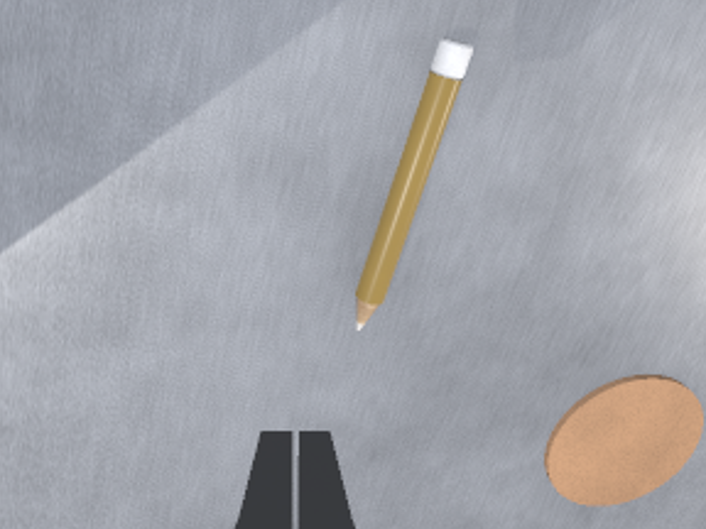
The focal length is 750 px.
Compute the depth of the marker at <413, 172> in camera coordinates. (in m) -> 0.308 m
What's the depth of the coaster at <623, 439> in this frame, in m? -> 0.424 m
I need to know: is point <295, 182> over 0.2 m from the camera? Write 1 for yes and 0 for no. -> 1
